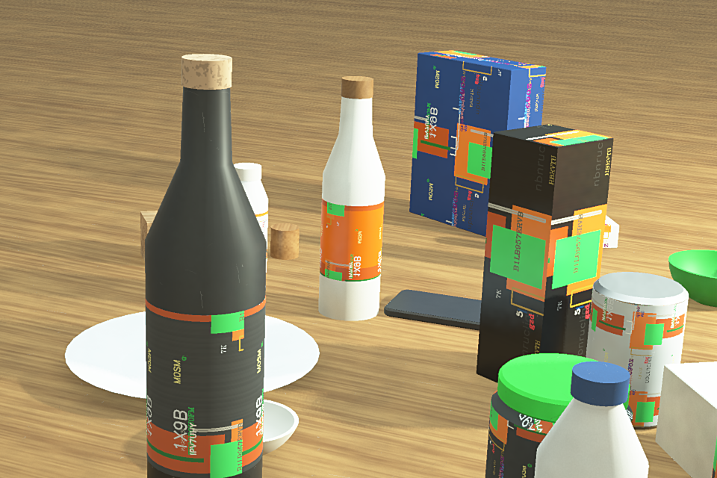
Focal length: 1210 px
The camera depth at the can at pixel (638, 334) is 93 cm.
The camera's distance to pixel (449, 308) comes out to 119 cm.
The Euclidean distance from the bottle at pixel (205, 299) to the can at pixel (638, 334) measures 37 cm.
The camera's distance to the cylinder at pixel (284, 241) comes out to 135 cm.
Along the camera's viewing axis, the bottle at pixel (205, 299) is 73 cm out.
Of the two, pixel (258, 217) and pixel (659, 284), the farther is pixel (258, 217).
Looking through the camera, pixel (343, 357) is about 108 cm away.
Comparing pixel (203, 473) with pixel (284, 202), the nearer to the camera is pixel (203, 473).
